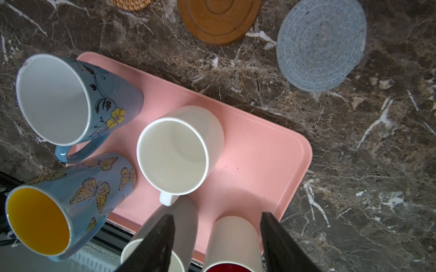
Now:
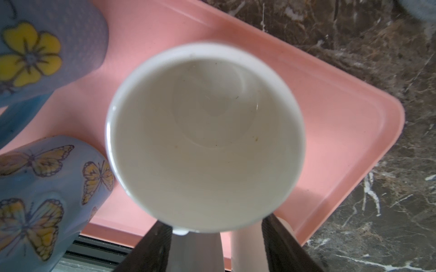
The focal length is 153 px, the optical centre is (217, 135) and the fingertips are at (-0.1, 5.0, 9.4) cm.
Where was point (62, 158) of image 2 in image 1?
[112, 163]
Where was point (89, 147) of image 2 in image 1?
[125, 159]
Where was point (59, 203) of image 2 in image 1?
[109, 185]
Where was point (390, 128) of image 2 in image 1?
[306, 153]
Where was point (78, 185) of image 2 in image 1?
[117, 179]
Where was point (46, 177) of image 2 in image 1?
[105, 171]
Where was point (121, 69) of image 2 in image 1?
[148, 117]
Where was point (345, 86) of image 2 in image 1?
[272, 127]
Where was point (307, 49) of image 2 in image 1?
[246, 106]
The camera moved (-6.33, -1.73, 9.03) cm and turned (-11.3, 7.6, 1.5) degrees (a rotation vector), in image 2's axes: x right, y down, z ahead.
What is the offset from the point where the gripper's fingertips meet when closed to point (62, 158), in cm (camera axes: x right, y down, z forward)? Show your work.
Match in image 1: (112, 163)
Lens distortion: small
Without the rotation = (112, 163) rotated by (11.3, -7.6, -1.5) degrees = (82, 137)
Parallax in y = 137 - 158 = -21 px
Pixels from centre = 137 - 135 = 2 px
Depth = (focal length · move down - pixels from centre · move ahead) / parallax = (153 · (-1.73) - 2 · 9.03) / (-21) = (-264.69 - 18.06) / (-21) = -282.75 / (-21) = 13.5 cm
Right of the camera ≈ -13.8 cm
Down from the camera ≈ 1.9 cm
From the fingertips = (right, down, depth) - fingertips = (-13.8, 1.9, 13.5) - (-0.1, 5.0, 9.4) = (-13.7, -3.1, 4.1) cm
Between the fingers? no
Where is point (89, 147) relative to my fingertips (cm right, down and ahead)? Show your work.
Match in image 1: (125, 159)
Lens distortion: small
Without the rotation = (125, 159) rotated by (11.3, -7.6, -1.5) degrees = (97, 132)
Parallax in y = 132 - 147 = -15 px
Pixels from centre = 132 - 135 = -3 px
Depth = (focal length · move down - pixels from centre · move ahead) / parallax = (153 · (-1.73) - (-3) · 9.03) / (-15) = (-264.69 - (-27.09)) / (-15) = -237.6 / (-15) = 15.8 cm
Right of the camera = (x - centre x) · depth / focal length = (89 - 217) · 15.8 / 153 = -13.2 cm
Down from the camera = (y - centre y) · depth / focal length = (147 - 135) · 15.8 / 153 = 1.2 cm
From the fingertips = (right, down, depth) - fingertips = (-13.2, 1.2, 15.8) - (-0.1, 5.0, 9.4) = (-13.1, -3.8, 6.4) cm
Between the fingers? no
